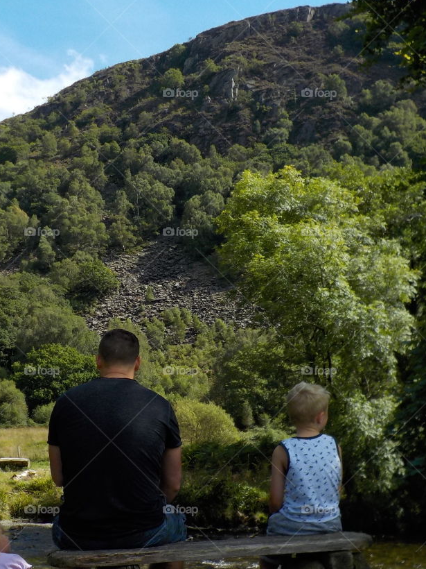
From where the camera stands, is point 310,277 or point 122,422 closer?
point 122,422

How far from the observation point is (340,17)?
12097 mm

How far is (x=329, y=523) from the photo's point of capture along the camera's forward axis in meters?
5.19

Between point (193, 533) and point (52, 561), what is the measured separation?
69.1ft

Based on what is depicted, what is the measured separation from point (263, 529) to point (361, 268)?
9762 millimetres

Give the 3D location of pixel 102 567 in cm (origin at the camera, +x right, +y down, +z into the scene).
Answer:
(-73, 187, 465)

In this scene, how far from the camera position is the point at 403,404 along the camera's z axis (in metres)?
10.8

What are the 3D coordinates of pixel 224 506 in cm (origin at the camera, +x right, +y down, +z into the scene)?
(43, 798, 2570)

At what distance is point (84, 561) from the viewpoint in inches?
172

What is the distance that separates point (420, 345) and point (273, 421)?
23.5m

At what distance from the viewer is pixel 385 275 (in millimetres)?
25770

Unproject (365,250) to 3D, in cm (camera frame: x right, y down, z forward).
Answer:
(553, -120, 2691)

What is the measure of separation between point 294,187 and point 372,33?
2288cm

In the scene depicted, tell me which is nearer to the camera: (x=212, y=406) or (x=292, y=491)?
(x=292, y=491)

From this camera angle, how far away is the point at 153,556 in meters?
4.53

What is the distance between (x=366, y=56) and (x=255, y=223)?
19953 millimetres

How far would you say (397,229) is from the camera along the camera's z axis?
28.3 m

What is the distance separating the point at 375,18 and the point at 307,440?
895 cm

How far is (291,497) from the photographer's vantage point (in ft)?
17.1

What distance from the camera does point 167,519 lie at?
5.12m

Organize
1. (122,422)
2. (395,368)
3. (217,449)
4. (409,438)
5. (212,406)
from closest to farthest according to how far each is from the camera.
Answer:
(122,422) < (409,438) < (395,368) < (217,449) < (212,406)

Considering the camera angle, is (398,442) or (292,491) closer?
(292,491)

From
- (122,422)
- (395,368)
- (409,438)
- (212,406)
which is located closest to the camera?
(122,422)
